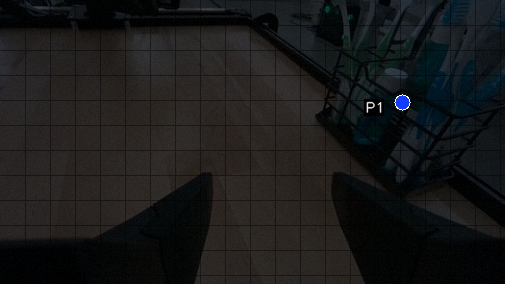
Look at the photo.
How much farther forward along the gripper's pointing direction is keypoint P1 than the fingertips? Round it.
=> 17 cm
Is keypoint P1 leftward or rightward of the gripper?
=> right
